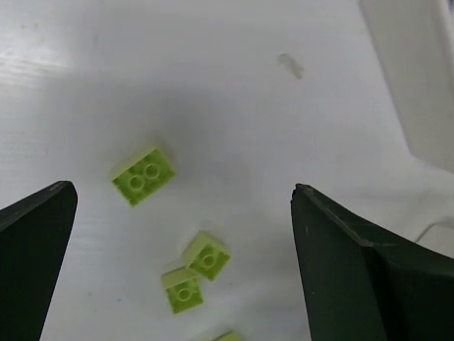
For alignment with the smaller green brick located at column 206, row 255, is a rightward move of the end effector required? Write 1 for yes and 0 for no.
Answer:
1
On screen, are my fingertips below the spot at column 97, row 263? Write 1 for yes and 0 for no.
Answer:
0.
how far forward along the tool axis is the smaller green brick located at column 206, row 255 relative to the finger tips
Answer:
0.067 meters.
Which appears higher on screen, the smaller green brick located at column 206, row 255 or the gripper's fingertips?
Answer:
The gripper's fingertips.
